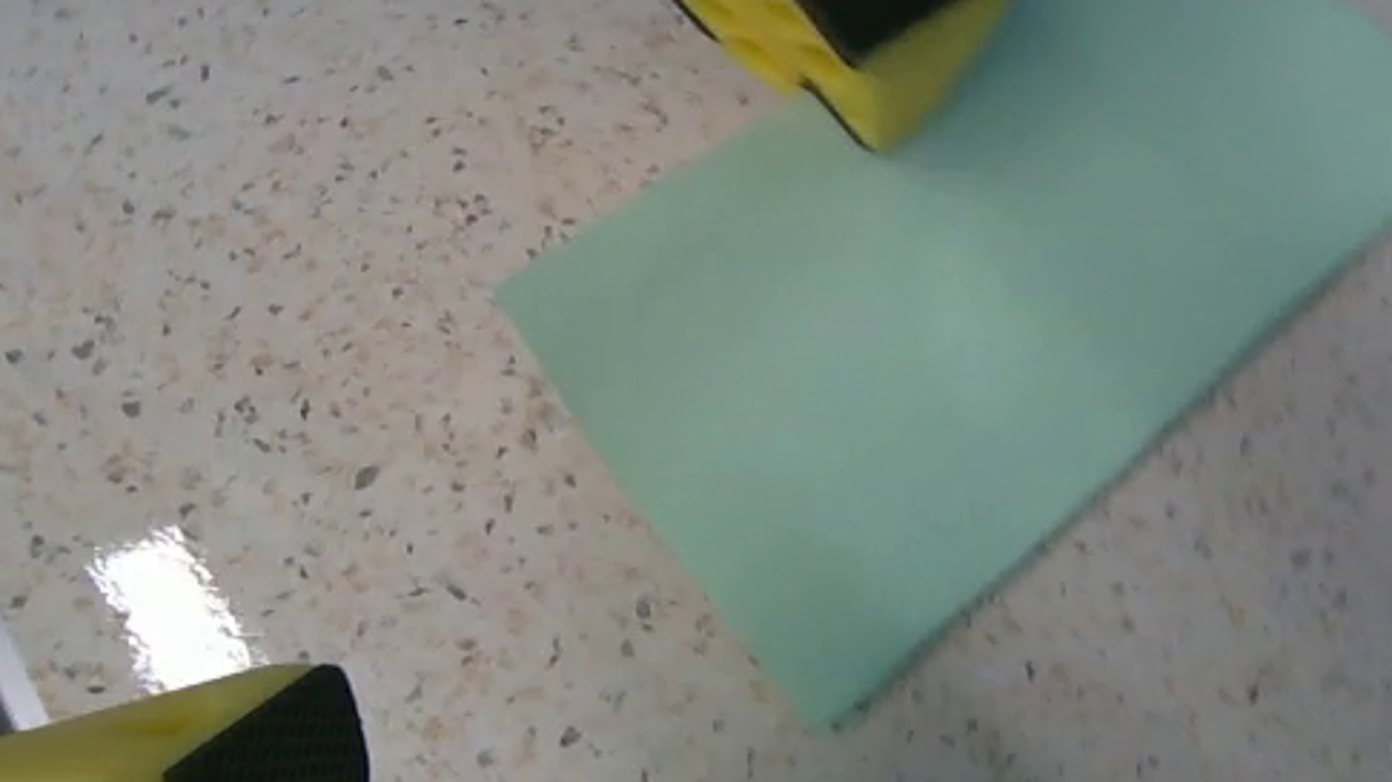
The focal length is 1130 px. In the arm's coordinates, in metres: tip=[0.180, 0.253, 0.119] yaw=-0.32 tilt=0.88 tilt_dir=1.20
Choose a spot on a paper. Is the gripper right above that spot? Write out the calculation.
Paper: at (1006, 299)
Where the gripper would land: (847, 766)
Error right in the picture ≈ 0.033 m
Error up in the picture ≈ 0.089 m
Picture right, in the arm's axes = (cos(yaw), sin(yaw)) = (cos(-0.32), sin(-0.32)) = (0.949, -0.315)
Picture up, in the arm's axes = (-sin(yaw), cos(yaw)) = (0.315, 0.949)
Move = error right * picture right + error up * picture up = 0.033 * (0.949, -0.315) + 0.089 * (0.315, 0.949) = (0.059, 0.074) m
New position = tip + move = (0.180, 0.253) + (0.059, 0.074) = (0.239, 0.327) m
Distance to move = sqrt(0.059^2 + 0.074^2) = 0.095 m
Lined up (within 0.02 m)? 0.095 >= 0.02, so no
